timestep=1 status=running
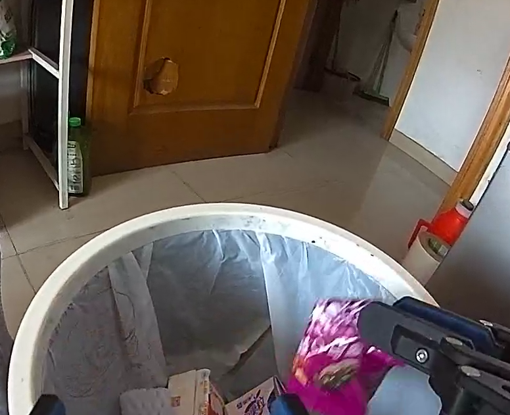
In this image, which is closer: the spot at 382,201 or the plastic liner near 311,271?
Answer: plastic liner near 311,271
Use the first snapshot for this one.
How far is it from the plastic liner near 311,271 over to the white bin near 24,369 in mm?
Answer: 197
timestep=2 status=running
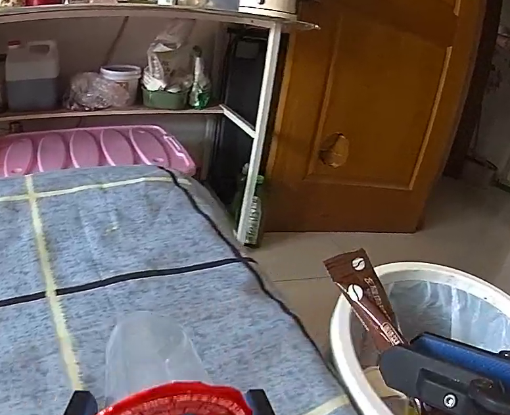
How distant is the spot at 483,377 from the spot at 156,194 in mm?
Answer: 349
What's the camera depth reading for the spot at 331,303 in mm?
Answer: 1151
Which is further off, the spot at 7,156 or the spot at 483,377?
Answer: spot at 7,156
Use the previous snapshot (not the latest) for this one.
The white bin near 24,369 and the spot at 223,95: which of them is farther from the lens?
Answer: spot at 223,95
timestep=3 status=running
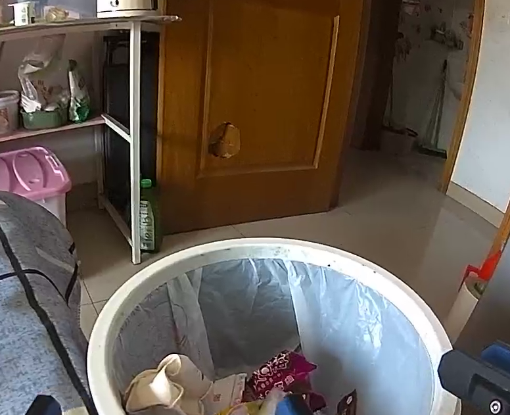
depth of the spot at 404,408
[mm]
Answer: 250
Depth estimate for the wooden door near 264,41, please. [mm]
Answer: 1231
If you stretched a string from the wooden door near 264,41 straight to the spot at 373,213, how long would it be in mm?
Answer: 958
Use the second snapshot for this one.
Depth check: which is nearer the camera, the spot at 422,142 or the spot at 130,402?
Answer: spot at 130,402
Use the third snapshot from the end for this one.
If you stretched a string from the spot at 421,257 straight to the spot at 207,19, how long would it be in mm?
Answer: 882
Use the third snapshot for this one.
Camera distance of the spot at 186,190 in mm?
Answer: 1297
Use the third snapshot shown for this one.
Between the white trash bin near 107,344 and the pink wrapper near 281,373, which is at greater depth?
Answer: pink wrapper
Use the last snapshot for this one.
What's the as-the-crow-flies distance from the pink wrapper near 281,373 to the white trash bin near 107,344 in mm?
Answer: 145
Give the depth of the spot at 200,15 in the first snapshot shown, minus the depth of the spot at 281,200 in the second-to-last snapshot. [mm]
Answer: -237
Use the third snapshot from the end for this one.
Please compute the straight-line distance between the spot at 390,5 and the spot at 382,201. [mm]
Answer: 2283
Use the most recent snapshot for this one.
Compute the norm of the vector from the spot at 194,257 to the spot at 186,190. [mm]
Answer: 994
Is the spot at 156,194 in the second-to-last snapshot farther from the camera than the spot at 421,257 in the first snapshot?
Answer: No.
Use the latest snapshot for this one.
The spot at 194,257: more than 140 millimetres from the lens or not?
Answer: Yes.
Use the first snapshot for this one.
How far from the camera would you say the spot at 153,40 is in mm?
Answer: 1068
